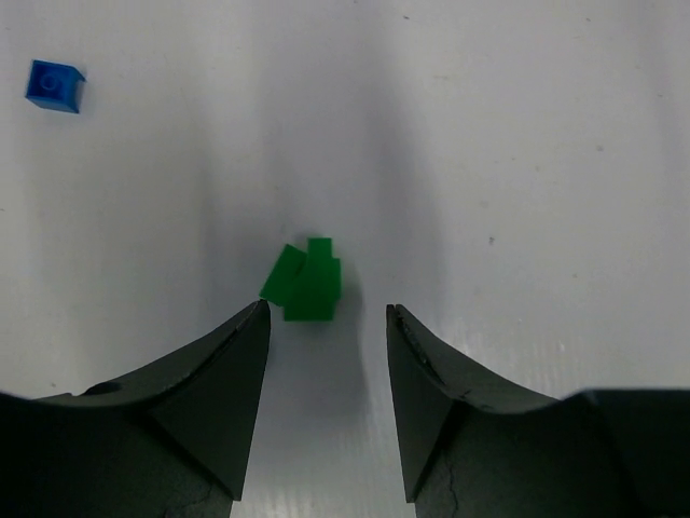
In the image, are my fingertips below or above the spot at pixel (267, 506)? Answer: Above
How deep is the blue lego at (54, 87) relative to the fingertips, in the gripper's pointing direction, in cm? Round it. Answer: Around 7 cm
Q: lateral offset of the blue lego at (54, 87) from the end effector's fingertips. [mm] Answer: 108 mm to the left
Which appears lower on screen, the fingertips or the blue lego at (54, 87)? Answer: The fingertips
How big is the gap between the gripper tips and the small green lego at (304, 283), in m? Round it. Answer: Around 0.02 m
